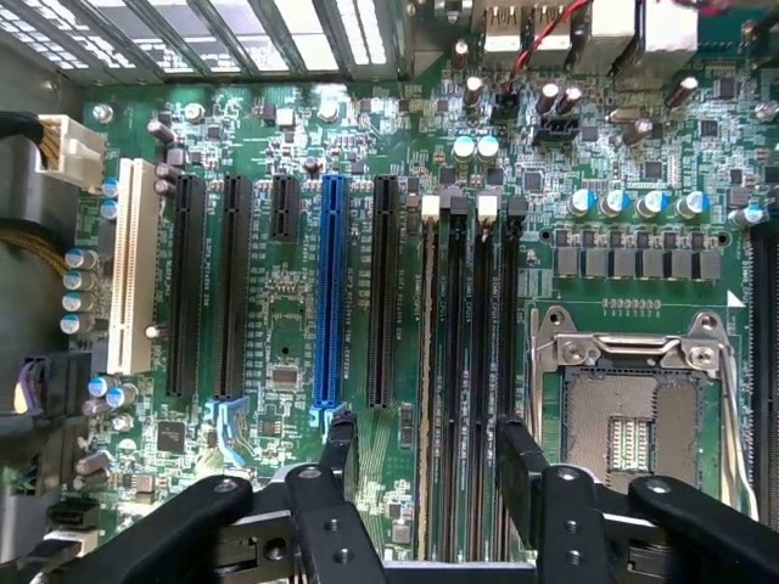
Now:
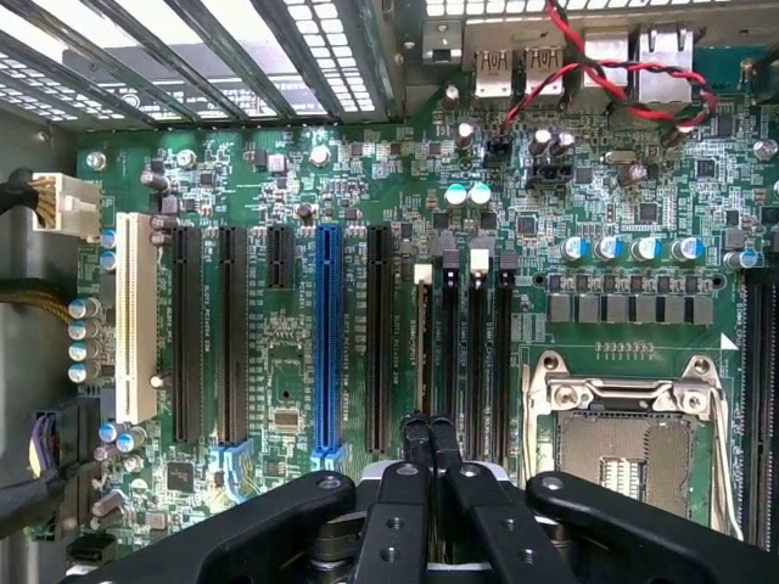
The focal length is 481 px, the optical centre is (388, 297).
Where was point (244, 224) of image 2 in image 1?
[249, 177]
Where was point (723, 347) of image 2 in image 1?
[730, 304]
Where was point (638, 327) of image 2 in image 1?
[645, 283]
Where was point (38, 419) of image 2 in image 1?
[26, 364]
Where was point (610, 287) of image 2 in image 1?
[616, 243]
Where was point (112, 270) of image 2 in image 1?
[113, 219]
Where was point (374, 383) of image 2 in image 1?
[377, 338]
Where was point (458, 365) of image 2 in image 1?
[463, 321]
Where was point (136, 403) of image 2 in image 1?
[130, 354]
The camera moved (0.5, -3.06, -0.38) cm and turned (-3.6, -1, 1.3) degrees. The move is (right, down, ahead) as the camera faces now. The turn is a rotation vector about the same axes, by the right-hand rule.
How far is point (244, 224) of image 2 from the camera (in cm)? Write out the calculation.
Same point in image 1: (249, 177)
Lens distortion: small
With the camera's turn undone = (249, 177) rotated by (3.6, 1, -1.3) degrees = (253, 148)
Shift in y = 148 - 224 = -76 px
Pixels from centre = 148 - 297 = -149 px
Depth = (focal length * move down - pixels from centre * move ahead) / shift = (481 * (-3.06) - (-149) * (-0.38)) / (-76) = (-1471.86 - 56.62) / (-76) = -1528.48 / (-76) = 20.1 cm
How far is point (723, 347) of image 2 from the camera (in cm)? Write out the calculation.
Same point in image 1: (730, 304)
Lens distortion: small
With the camera's turn undone = (730, 304) rotated by (3.6, 1, -1.3) degrees = (743, 266)
Shift in y = 266 - 347 = -81 px
Pixels from centre = 266 - 297 = -31 px
Depth = (focal length * move down - pixels from centre * move ahead) / shift = (481 * (-3.06) - (-31) * (-0.38)) / (-81) = (-1471.86 - 11.78) / (-81) = -1483.64 / (-81) = 18.3 cm
